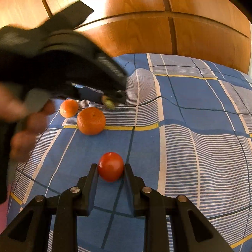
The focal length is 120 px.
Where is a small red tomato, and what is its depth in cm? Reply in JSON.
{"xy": [110, 168], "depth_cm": 11.2}
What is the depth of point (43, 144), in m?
0.191
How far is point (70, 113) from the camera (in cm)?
20.6
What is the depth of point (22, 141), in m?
0.070
